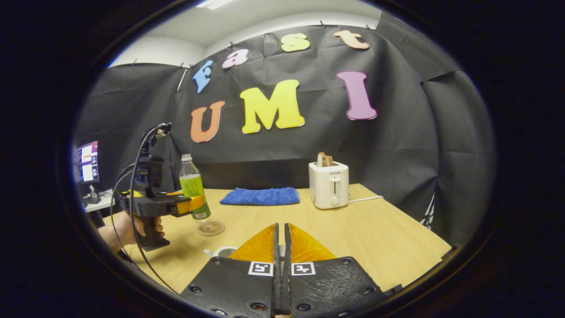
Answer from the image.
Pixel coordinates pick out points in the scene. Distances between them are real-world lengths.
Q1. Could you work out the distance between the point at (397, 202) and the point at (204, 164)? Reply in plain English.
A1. The distance of the point at (397, 202) from the point at (204, 164) is about 118.1 cm.

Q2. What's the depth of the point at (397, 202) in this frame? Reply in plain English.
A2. The estimated depth of the point at (397, 202) from the camera is 53.3 cm.

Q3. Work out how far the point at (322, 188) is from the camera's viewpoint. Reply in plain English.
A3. The estimated depth of the point at (322, 188) from the camera is 45.3 cm.

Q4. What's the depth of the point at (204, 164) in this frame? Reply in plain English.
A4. Relative to the camera, the point at (204, 164) sits at a depth of 82.5 cm.

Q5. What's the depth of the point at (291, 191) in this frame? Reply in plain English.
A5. Seen from the camera, the point at (291, 191) lies at a depth of 64.8 cm.

